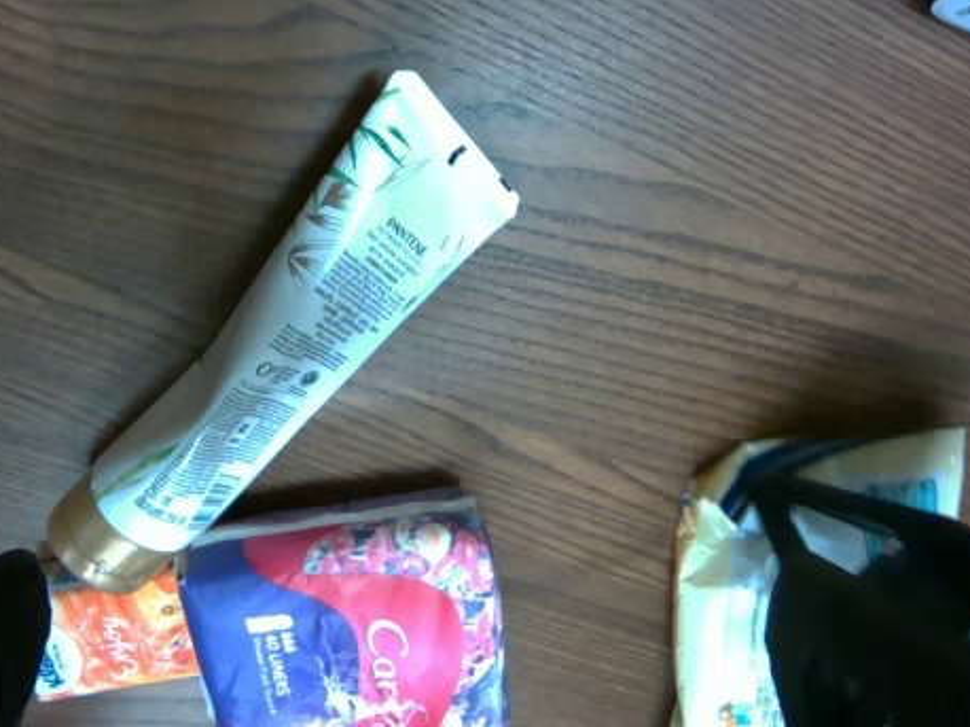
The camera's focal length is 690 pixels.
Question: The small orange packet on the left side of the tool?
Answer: yes

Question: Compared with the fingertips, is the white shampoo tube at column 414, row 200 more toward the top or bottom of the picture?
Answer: top

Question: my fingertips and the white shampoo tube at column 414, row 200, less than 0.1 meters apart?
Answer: no

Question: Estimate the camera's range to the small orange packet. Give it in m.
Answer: 0.284

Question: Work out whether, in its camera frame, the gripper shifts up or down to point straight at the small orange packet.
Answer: down

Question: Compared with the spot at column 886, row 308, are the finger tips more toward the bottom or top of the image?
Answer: bottom

